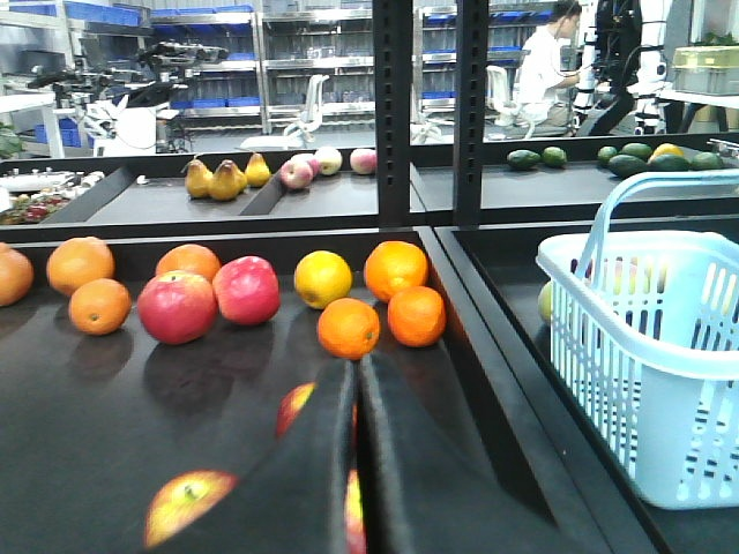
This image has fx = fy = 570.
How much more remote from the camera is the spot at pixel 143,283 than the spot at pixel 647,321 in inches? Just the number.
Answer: 11.1
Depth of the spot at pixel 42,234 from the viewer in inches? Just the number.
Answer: 41.1
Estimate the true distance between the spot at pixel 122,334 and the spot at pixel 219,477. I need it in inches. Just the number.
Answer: 17.6
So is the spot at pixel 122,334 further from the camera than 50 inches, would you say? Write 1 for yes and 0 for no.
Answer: 0
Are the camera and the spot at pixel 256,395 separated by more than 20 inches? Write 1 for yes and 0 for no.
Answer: 1
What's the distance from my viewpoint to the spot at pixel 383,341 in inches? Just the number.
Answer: 28.9
